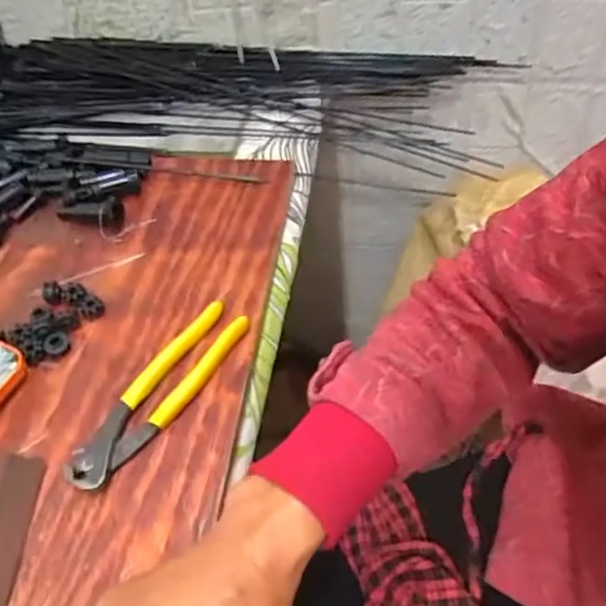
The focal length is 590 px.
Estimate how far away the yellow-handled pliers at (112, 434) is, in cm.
43.0
